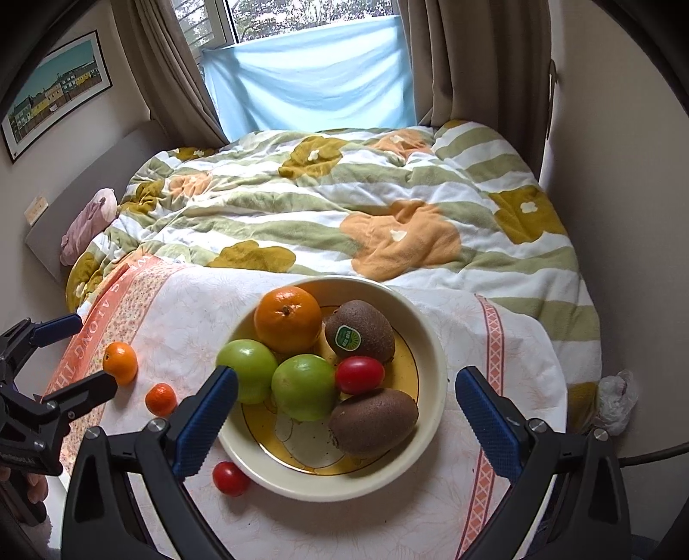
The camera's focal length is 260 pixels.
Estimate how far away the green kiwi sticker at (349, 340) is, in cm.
21.0
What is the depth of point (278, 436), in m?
0.198
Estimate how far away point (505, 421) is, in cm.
6.7
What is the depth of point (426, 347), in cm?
20.6
